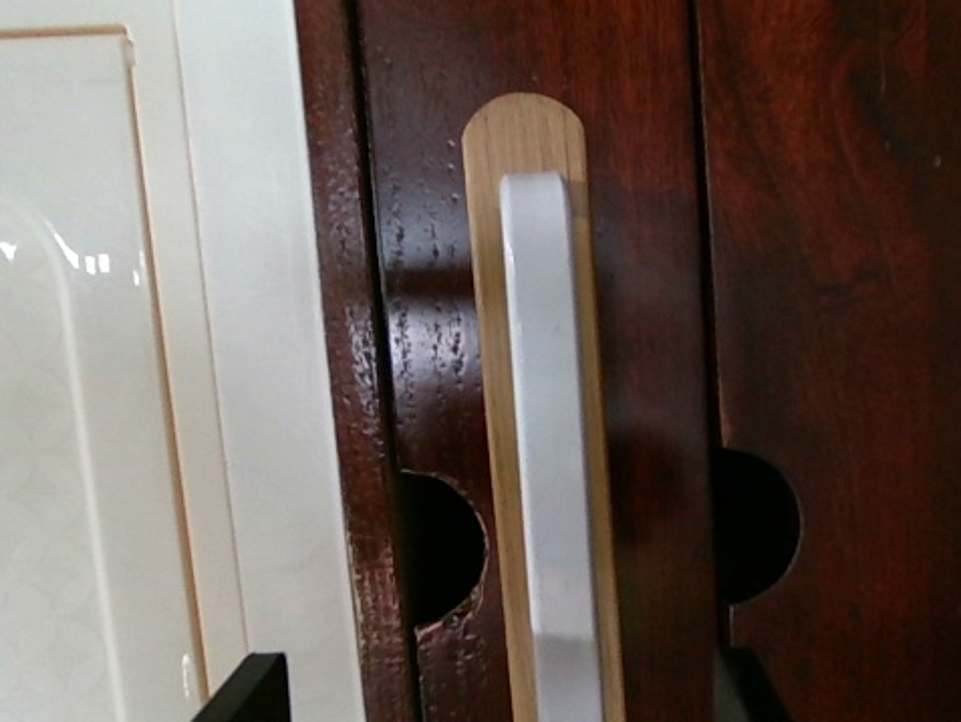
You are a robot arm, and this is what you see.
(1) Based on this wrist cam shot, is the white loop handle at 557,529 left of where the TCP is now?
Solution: no
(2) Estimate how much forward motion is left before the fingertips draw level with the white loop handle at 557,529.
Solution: It's 0.3 in.
